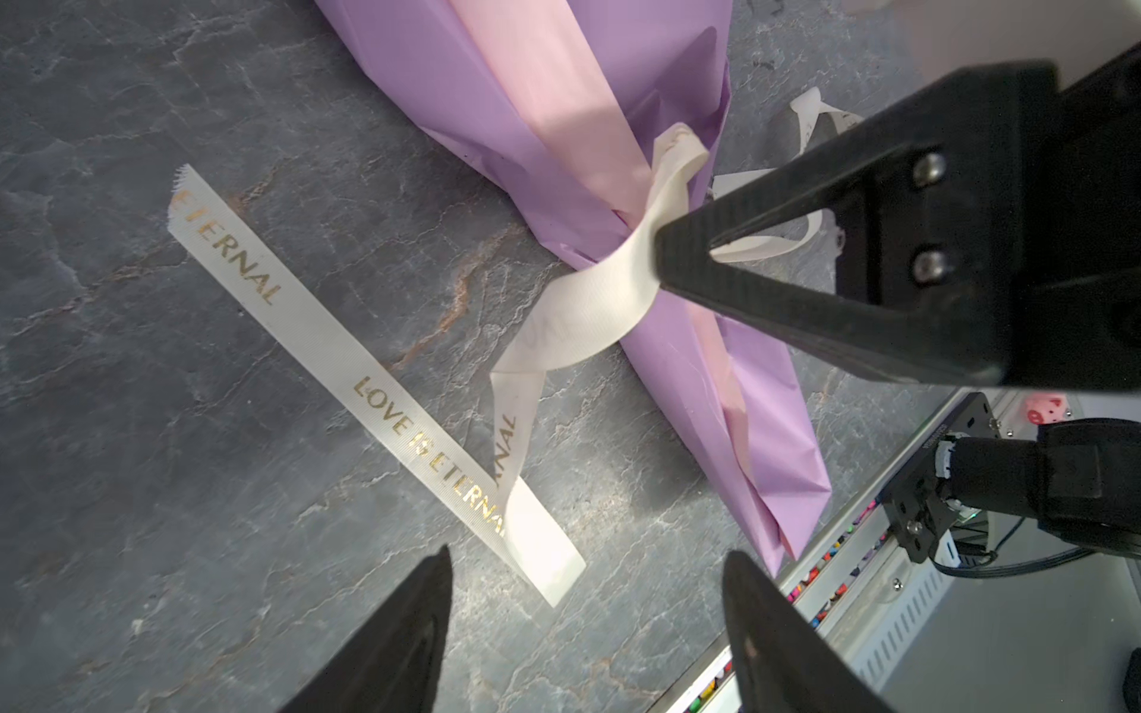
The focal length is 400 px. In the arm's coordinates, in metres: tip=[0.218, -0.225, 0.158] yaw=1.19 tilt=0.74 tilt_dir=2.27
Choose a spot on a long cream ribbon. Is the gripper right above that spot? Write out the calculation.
Long cream ribbon: at (497, 508)
Spot straight below the gripper: (471, 493)
Gap right in the picture ≈ 0.014 m
Gap up in the picture ≈ -0.009 m
Picture right, in the arm's axes = (cos(yaw), sin(yaw)) = (cos(1.19), sin(1.19)) = (0.372, 0.928)
Picture up, in the arm's axes = (-sin(yaw), cos(yaw)) = (-0.928, 0.372)
Move = gap right × picture right + gap up × picture up = 0.014 × (0.372, 0.928) + (-0.009) × (-0.928, 0.372) = (0.014, 0.010) m
Target = tip + move = (0.218, -0.225) + (0.014, 0.010) = (0.232, -0.215) m
Distance to move = √(0.014² + 0.010²) = 0.017 m
Lined up (within 0.02 m)? 0.017 < 0.02, so yes
